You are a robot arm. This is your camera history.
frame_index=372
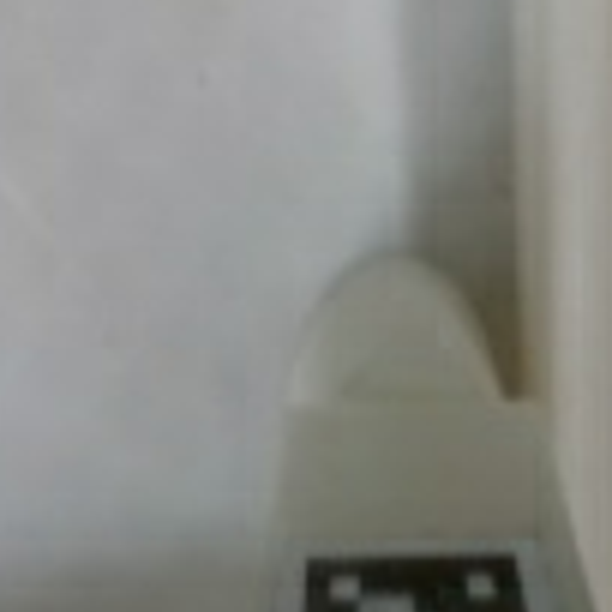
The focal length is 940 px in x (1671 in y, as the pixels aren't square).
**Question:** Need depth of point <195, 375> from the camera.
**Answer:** Roughly 0.141 metres

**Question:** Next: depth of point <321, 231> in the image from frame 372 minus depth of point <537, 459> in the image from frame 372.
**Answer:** Roughly 0.041 metres

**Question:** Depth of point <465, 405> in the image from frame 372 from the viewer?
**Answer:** Roughly 0.103 metres

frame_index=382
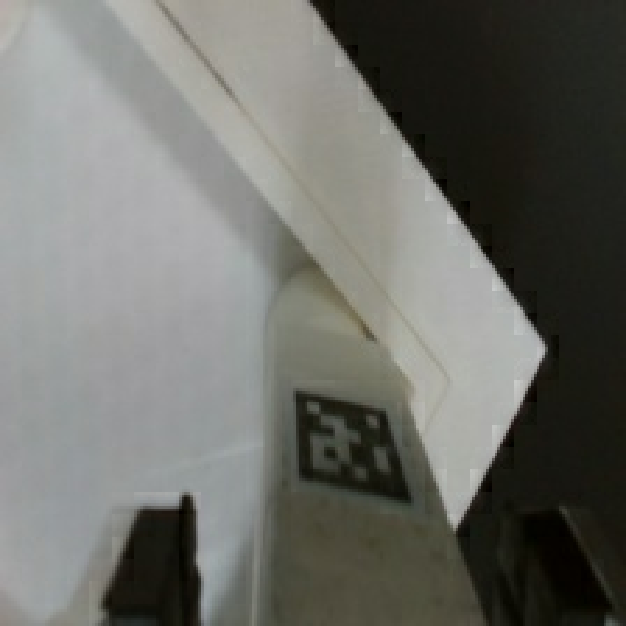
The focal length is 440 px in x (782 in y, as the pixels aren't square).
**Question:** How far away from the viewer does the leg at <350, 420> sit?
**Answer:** Roughly 0.092 metres

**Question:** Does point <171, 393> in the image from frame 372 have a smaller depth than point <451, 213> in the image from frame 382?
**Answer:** No

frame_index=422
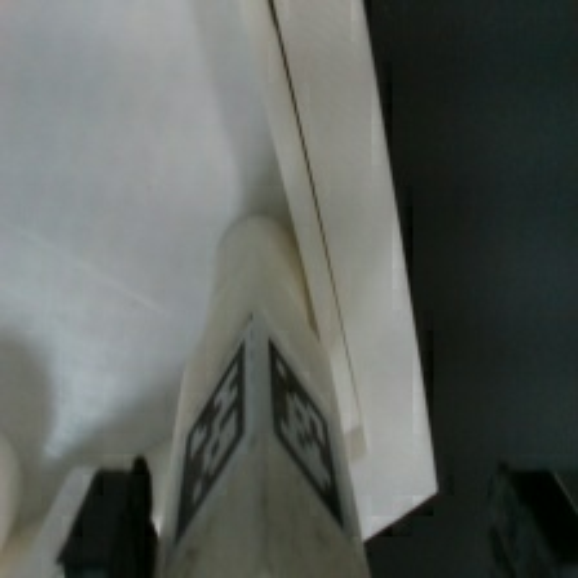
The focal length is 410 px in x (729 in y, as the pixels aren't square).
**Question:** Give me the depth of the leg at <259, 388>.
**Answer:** Roughly 0.070 metres

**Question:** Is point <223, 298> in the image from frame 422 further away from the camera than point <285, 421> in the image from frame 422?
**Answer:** Yes

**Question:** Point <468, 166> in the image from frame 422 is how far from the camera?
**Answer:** Roughly 0.141 metres

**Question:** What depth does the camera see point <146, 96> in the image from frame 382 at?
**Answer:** Roughly 0.127 metres

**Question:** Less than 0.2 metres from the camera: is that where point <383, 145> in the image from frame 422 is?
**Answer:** Yes

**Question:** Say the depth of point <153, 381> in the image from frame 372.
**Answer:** Roughly 0.141 metres

